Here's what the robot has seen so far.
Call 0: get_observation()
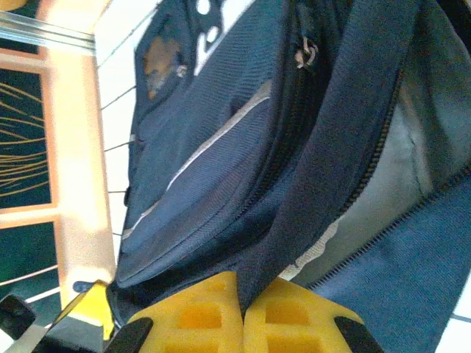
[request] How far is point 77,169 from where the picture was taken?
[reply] Around 28.5 inches
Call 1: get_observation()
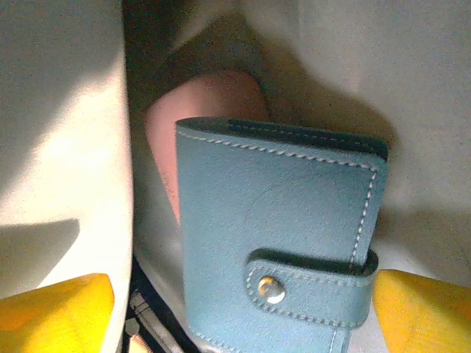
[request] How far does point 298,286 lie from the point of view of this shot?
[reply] Around 3.5 inches
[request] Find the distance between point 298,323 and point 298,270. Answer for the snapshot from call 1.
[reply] Around 0.8 inches
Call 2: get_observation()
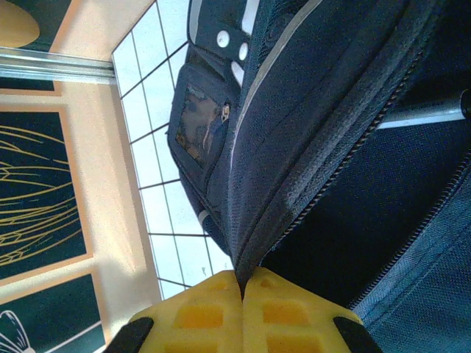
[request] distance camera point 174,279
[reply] Around 22.9 inches
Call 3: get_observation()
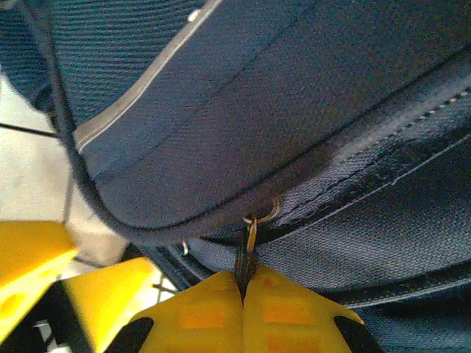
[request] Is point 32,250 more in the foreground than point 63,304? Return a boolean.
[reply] True
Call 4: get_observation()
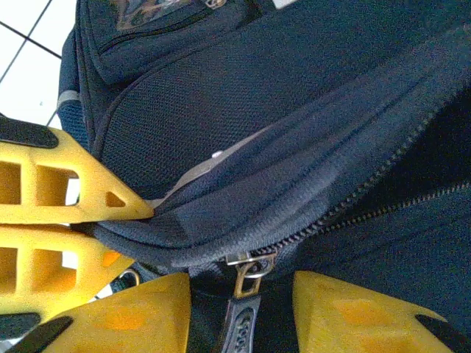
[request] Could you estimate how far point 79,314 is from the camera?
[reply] Around 2.5 inches
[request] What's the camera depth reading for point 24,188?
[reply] Around 2.9 inches
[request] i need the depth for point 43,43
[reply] Around 14.4 inches
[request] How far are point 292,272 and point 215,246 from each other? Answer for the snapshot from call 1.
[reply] Around 1.1 inches
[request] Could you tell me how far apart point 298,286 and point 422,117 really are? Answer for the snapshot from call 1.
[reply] Around 2.5 inches
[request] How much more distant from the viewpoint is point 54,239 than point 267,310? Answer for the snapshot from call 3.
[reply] Around 1.7 inches
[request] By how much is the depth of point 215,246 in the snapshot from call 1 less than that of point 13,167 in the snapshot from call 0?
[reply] 21.3 inches
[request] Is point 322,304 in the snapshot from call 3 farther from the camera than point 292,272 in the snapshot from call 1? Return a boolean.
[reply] False
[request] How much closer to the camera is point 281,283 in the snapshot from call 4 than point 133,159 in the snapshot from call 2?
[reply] 20.8 inches
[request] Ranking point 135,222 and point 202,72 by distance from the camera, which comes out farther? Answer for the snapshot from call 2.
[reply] Point 135,222
